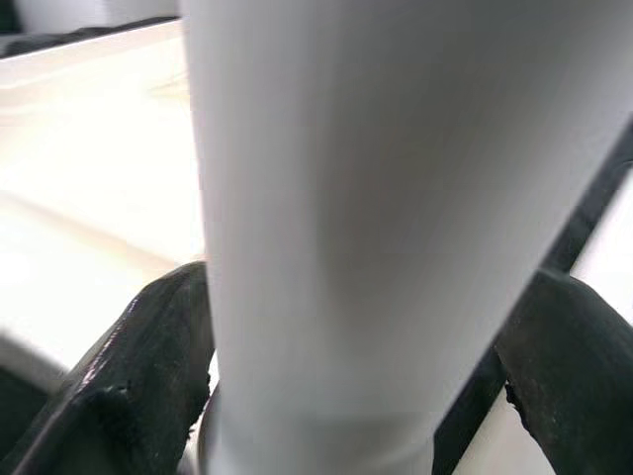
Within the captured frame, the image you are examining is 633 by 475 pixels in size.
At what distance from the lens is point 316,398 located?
0.059 meters

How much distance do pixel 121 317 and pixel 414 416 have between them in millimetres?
52

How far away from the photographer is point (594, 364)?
0.209 ft

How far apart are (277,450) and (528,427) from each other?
4.9cm

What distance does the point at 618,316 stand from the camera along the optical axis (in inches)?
2.75

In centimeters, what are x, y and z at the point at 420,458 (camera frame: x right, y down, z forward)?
(1.9, 4.2, 7.3)

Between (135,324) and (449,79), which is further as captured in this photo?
(135,324)

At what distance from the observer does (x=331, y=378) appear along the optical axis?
58 millimetres

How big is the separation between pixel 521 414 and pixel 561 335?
0.020 m

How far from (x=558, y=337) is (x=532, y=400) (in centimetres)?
1.4

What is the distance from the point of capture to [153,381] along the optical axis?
0.062 meters

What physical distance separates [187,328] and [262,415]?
20 millimetres

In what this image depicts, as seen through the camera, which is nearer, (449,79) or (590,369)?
(449,79)

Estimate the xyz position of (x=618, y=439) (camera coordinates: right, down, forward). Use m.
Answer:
(0.044, 0.031, 0.059)

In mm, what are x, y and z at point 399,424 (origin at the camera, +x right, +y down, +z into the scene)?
(13, 31, 63)

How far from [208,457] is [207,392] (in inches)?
0.51

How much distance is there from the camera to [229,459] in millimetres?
72

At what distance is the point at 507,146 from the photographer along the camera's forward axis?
0.046m

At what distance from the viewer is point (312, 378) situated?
0.058 metres

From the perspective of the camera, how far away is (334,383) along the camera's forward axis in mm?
58

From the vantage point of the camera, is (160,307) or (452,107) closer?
(452,107)
